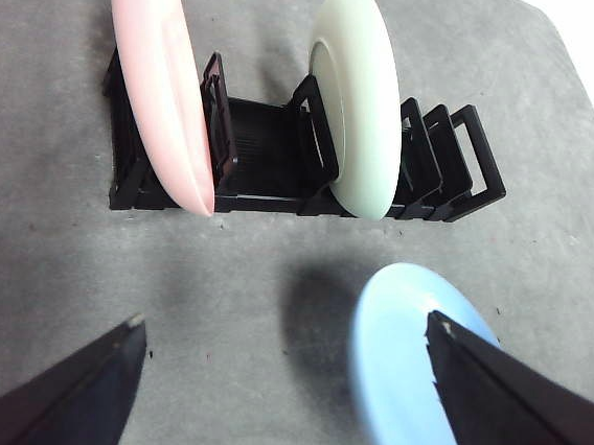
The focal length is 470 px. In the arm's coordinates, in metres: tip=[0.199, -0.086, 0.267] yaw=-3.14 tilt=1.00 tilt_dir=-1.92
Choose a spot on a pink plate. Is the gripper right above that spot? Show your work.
Pink plate: at (159, 78)
Where the gripper would land: (107, 438)
Offset right in the image ≈ -0.034 m (measured parallel to the ground, though from here the point appears right of the landing spot)
Offset up in the image ≈ 0.152 m
Image right, in the arm's axes = (cos(yaw), sin(yaw)) = (cos(-3.14), sin(-3.14)) = (-1.000, -0.002)
Image up, in the arm's axes = (-sin(yaw), cos(yaw)) = (0.002, -1.000)
Move = offset right * image right + offset up * image up = -0.034 * (-1.000, -0.002) + 0.152 * (0.002, -1.000) = (0.034, -0.152) m
New position = tip + move = (0.199, -0.086) + (0.034, -0.152) = (0.233, -0.238) m
Length of the move = sqrt(0.034^2 + (-0.152)^2) = 0.156 m
Lined up (within 0.02 m)? 0.156 >= 0.02, so no
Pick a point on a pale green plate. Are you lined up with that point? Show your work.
Pale green plate: at (363, 99)
Where the gripper would land: (107, 438)
Offset right in the image ≈ 0.101 m
Offset up in the image ≈ 0.201 m
Image right, in the arm's axes = (cos(yaw), sin(yaw)) = (cos(-3.14), sin(-3.14)) = (-1.000, -0.002)
Image up, in the arm's axes = (-sin(yaw), cos(yaw)) = (0.002, -1.000)
Move = offset right * image right + offset up * image up = 0.101 * (-1.000, -0.002) + 0.201 * (0.002, -1.000) = (-0.101, -0.201) m
New position = tip + move = (0.199, -0.086) + (-0.101, -0.201) = (0.098, -0.287) m
Length of the move = sqrt((-0.101)^2 + (-0.201)^2) = 0.225 m
Lined up (within 0.02 m)? 0.225 >= 0.02, so no
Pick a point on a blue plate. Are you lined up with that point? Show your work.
Blue plate: at (405, 359)
Where the gripper would land: (107, 438)
Offset right in the image ≈ 0.198 m
Offset up in the image ≈ 0.058 m
Image right, in the arm's axes = (cos(yaw), sin(yaw)) = (cos(-3.14), sin(-3.14)) = (-1.000, -0.002)
Image up, in the arm's axes = (-sin(yaw), cos(yaw)) = (0.002, -1.000)
Move = offset right * image right + offset up * image up = 0.198 * (-1.000, -0.002) + 0.058 * (0.002, -1.000) = (-0.198, -0.058) m
New position = tip + move = (0.199, -0.086) + (-0.198, -0.058) = (0.001, -0.144) m
Length of the move = sqrt((-0.198)^2 + (-0.058)^2) = 0.206 m
Lined up (within 0.02 m)? 0.206 >= 0.02, so no
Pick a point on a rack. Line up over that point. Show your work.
Rack: at (259, 150)
Where the gripper would land: (107, 438)
Offset right in the image ≈ 0.089 m
Offset up in the image ≈ 0.258 m
Image right, in the arm's axes = (cos(yaw), sin(yaw)) = (cos(-3.14), sin(-3.14)) = (-1.000, -0.002)
Image up, in the arm's axes = (-sin(yaw), cos(yaw)) = (0.002, -1.000)
Move = offset right * image right + offset up * image up = 0.089 * (-1.000, -0.002) + 0.258 * (0.002, -1.000) = (-0.088, -0.258) m
New position = tip + move = (0.199, -0.086) + (-0.088, -0.258) = (0.111, -0.344) m
Length of the move = sqrt((-0.088)^2 + (-0.258)^2) = 0.273 m
Already lined up (within 0.02 m)? 0.273 >= 0.02, so no
